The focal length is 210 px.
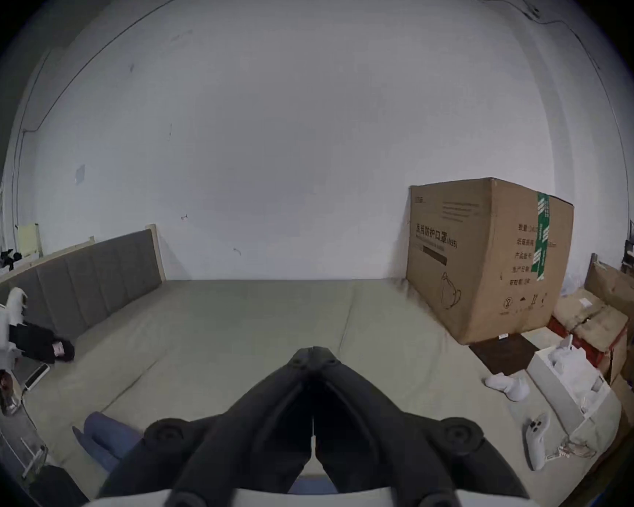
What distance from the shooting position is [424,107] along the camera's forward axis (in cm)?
84.3

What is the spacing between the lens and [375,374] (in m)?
0.442

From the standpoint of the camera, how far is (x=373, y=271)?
108.7cm

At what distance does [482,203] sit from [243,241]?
1.062m

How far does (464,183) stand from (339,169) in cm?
60.1

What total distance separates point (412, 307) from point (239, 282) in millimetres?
876

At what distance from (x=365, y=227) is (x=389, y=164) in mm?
348

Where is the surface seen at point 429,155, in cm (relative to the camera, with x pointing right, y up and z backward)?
(58.4, 51.7, -91.6)

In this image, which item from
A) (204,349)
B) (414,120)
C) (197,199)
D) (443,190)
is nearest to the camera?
(204,349)

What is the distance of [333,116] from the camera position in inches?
35.50

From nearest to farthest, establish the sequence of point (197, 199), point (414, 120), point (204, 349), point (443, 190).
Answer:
point (204, 349), point (443, 190), point (414, 120), point (197, 199)

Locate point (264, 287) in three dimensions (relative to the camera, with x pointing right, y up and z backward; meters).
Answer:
(-0.259, -0.170, -1.004)

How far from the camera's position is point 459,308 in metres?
0.547

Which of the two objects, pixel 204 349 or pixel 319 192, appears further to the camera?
pixel 319 192

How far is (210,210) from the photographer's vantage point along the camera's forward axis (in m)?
1.050

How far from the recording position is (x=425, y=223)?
0.831 meters

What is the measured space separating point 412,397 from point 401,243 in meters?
0.818

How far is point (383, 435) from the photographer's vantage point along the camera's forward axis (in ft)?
0.144

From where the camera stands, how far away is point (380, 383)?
16.15 inches

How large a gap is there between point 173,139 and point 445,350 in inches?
64.58

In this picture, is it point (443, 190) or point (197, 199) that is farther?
point (197, 199)

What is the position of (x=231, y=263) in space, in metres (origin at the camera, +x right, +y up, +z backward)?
(-0.482, -0.052, -1.116)

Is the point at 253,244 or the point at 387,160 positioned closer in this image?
the point at 387,160
